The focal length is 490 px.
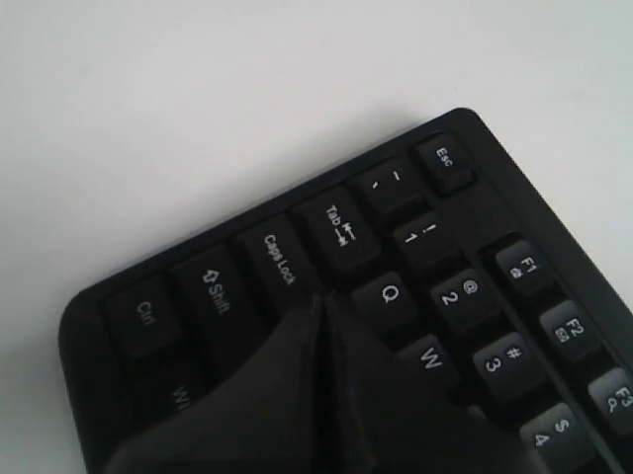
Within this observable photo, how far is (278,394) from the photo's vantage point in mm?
70

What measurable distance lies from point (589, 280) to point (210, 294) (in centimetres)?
10.0

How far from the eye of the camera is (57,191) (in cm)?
15.9

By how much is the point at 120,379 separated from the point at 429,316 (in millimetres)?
80

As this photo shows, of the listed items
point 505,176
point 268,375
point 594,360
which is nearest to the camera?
point 268,375

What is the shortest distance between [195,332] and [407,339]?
5.4 centimetres

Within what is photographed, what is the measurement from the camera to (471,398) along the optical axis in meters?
0.119

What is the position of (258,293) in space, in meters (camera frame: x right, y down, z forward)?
(-0.015, 0.020, 0.129)

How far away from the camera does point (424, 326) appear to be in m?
0.126

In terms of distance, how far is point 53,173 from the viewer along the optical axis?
161mm

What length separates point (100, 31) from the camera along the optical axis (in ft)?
0.600

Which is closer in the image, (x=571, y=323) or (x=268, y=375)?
(x=268, y=375)

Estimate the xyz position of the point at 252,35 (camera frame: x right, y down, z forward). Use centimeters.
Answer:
(-2.4, -6.8, 18.3)

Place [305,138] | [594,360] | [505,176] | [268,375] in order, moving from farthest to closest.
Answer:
[305,138] > [505,176] > [594,360] > [268,375]

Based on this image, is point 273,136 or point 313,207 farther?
point 273,136

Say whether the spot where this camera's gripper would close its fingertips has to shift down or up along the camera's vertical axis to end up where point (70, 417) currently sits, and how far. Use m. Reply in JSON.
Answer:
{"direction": "down", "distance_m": 0.021}

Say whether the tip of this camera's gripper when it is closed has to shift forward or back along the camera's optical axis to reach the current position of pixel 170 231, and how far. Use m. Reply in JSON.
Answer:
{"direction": "forward", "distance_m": 0.034}

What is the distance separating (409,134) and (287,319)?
0.250ft

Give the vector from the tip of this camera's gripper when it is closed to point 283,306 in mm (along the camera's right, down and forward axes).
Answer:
(-10, -11, 7)

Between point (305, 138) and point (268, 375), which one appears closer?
point (268, 375)

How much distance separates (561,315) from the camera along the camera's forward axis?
125 millimetres

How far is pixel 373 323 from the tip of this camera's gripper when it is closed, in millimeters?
16

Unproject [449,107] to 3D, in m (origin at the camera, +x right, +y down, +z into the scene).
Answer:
(0.047, -0.039, 0.173)

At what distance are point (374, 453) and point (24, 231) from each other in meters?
0.142

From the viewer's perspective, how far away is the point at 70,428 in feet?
0.436

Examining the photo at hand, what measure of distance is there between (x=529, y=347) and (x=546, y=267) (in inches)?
0.87

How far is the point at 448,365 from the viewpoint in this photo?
121 millimetres
